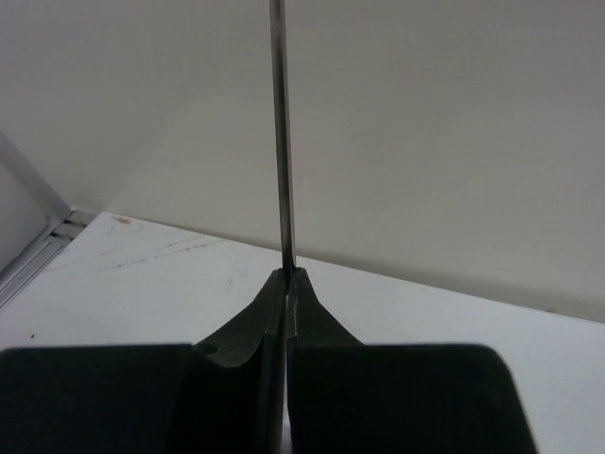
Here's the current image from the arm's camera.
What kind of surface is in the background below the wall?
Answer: A plain white flat surface
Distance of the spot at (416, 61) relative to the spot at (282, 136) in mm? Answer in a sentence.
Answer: As the crow flies, the spot at (282, 136) to the spot at (416, 61) is 138 millimeters.
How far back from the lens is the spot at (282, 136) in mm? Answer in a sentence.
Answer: The camera sees the spot at (282, 136) at a depth of 345 millimeters.
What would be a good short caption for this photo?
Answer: Black gripper with a long thin rod at its tips
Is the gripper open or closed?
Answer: The gripper is closed, with its fingertips together.
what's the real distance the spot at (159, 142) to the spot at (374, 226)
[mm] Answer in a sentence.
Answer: The estimated distance from the spot at (374, 226) to the spot at (159, 142) is 257 millimeters.
